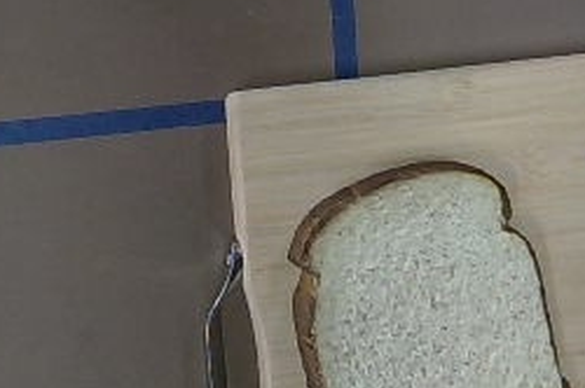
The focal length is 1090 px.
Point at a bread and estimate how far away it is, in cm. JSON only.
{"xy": [422, 321], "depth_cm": 46.1}
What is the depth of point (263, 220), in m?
0.450
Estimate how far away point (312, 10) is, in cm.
45.4
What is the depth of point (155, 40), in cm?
44.7
